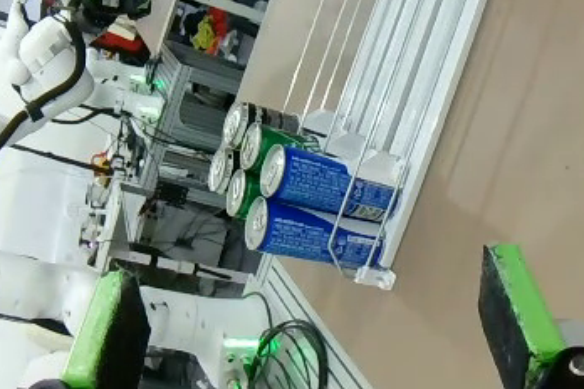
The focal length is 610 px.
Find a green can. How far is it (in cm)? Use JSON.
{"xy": [242, 193], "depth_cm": 62.4}
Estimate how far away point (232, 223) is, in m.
3.591
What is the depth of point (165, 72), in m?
2.865
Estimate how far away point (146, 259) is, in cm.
298.8
